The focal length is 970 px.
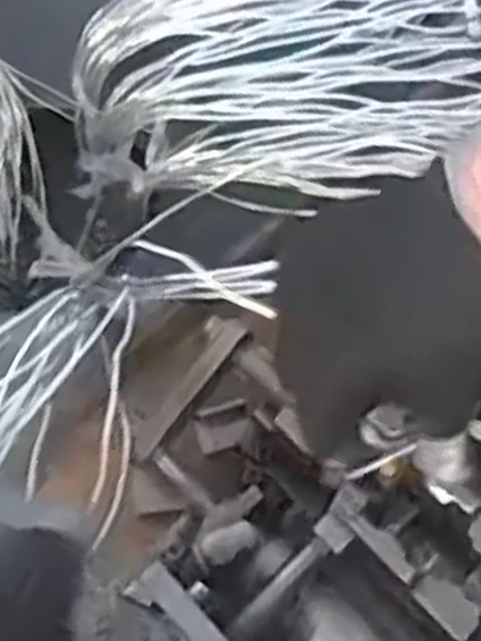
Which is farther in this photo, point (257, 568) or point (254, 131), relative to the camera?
point (254, 131)

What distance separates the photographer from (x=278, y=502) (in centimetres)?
52.5

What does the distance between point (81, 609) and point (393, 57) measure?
1.243ft

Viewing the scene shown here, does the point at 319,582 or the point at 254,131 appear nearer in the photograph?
the point at 319,582

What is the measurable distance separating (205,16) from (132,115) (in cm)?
8.3

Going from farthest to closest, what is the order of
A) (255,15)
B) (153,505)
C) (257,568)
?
(255,15), (153,505), (257,568)

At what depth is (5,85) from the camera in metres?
0.70

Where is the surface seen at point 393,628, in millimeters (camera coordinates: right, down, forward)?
(75, 149, 488)

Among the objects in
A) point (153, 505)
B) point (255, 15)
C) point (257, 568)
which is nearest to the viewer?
point (257, 568)

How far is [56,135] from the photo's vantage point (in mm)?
741

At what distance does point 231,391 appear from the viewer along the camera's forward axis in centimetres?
57.1

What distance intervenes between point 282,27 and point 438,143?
0.13 metres

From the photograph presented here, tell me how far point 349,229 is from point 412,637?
9.01 inches

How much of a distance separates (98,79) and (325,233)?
0.19 metres

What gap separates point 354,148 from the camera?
58.2 cm

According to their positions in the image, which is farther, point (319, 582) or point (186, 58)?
point (186, 58)

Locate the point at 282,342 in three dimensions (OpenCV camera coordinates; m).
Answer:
(0.025, 0.013, 0.577)

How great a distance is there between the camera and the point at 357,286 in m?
0.58

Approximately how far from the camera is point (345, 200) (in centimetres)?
57.9

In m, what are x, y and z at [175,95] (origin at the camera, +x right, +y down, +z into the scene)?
(-0.041, -0.139, 0.593)

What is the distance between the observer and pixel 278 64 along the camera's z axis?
59.7 cm

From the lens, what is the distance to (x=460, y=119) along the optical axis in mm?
573

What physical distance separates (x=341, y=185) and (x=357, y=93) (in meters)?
0.06
